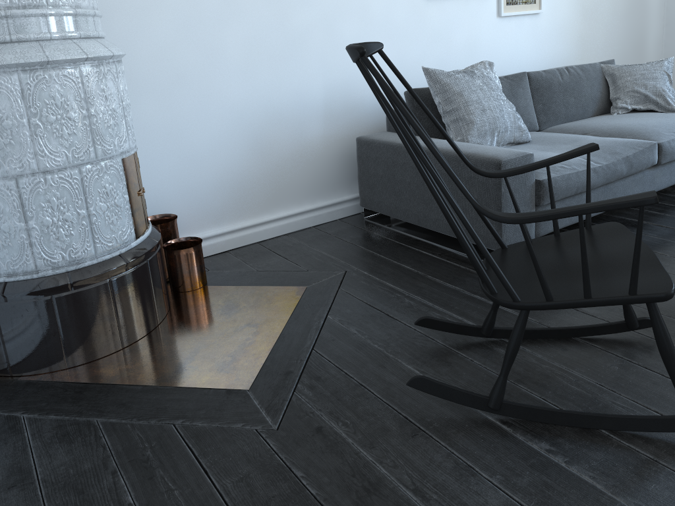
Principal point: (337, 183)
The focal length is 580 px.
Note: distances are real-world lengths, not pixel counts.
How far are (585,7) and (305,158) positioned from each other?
2626 millimetres

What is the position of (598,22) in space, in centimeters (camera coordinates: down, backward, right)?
(-124, -448, 201)

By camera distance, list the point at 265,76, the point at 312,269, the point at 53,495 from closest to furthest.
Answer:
the point at 53,495, the point at 312,269, the point at 265,76

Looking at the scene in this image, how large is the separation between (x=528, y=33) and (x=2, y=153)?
3412 millimetres

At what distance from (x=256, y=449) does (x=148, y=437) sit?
318mm

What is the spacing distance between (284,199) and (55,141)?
1459mm

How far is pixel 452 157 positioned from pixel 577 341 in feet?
3.22

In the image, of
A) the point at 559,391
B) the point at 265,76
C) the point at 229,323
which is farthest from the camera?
the point at 265,76

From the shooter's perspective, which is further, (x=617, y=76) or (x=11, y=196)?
(x=617, y=76)

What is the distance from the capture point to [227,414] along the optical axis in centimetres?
167

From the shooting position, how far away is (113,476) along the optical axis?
1.46 m

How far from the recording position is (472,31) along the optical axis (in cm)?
375

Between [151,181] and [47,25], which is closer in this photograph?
[47,25]

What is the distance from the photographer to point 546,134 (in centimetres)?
333

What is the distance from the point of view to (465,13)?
12.1 ft

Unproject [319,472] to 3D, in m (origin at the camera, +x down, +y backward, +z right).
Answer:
(0.70, -1.42, -0.04)

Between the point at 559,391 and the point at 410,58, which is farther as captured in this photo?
the point at 410,58

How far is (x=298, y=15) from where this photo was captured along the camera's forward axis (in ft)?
9.95

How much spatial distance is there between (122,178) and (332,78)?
1465 millimetres

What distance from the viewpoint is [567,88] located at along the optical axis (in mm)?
3716

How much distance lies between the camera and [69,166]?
191cm

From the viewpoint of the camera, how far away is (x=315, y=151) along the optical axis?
3.23 metres

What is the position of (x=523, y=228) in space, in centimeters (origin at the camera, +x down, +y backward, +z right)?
(11, -140, 45)
